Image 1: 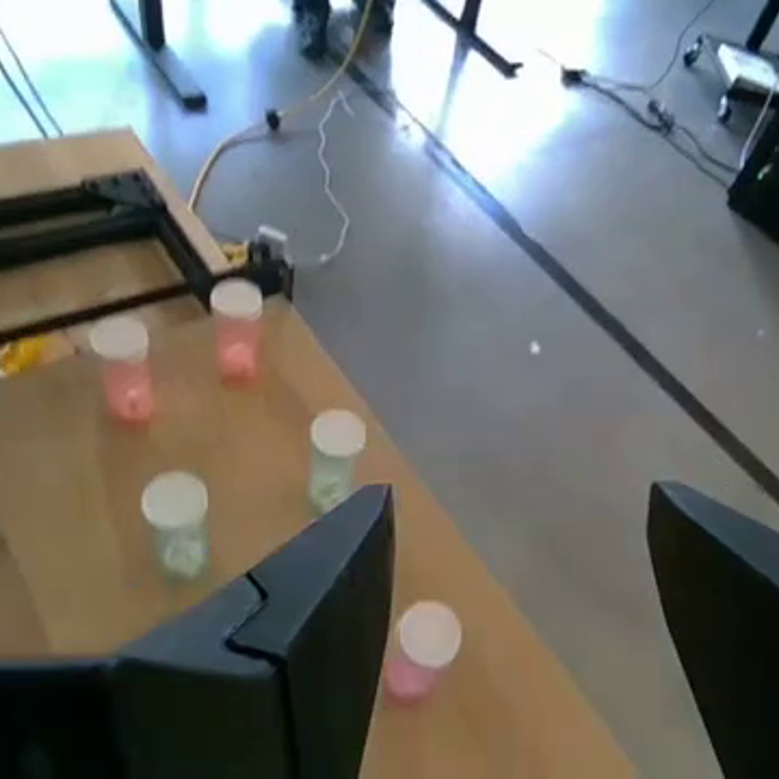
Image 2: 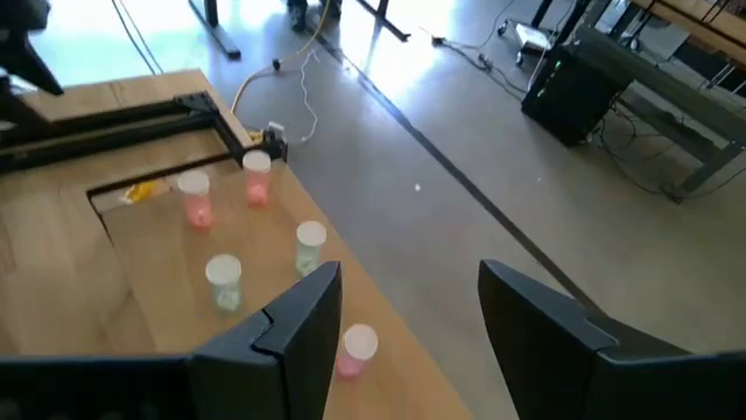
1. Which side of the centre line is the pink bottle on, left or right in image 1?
left
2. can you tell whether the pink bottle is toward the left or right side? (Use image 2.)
left
